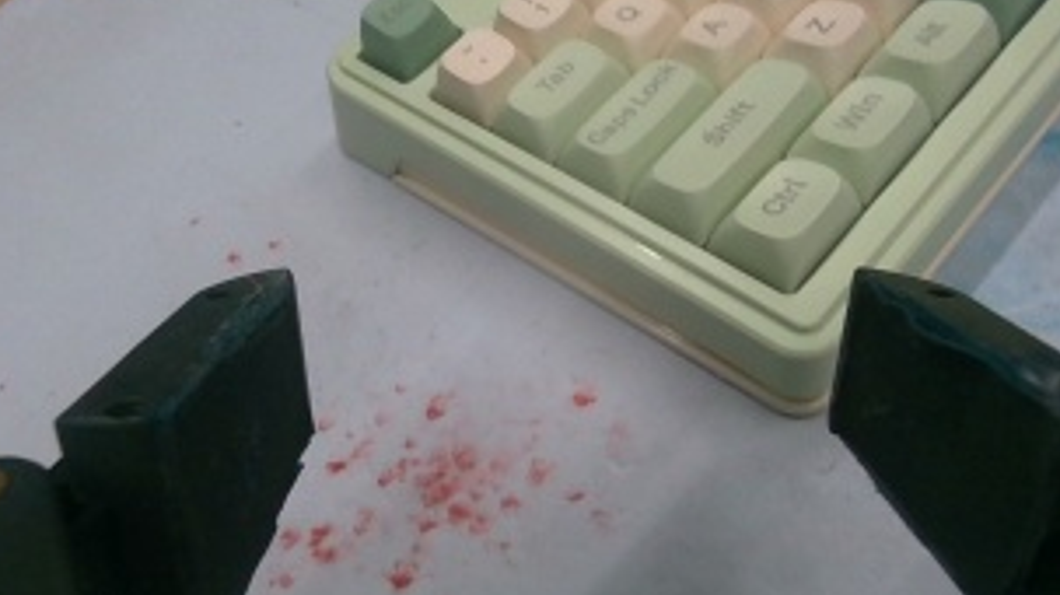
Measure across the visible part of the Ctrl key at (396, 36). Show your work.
Actual span ≈ 2.1 cm
Endpoints: (369, 64), (433, 0)
Span in the image = √((433 − 369)² + (64 − 0)²) = 91 px
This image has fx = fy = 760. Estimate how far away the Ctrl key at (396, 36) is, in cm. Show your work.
Depth = focal length × actual span ÷ span in the image = 760 × 2.1 ÷ 91 = 17.5 cm
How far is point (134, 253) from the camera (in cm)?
21.8
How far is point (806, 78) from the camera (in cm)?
14.3
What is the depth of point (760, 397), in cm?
14.3
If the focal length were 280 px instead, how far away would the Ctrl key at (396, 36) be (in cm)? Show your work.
Depth = focal length × actual span ÷ span in the image = 280 × 2.1 ÷ 91 = 6.5 cm
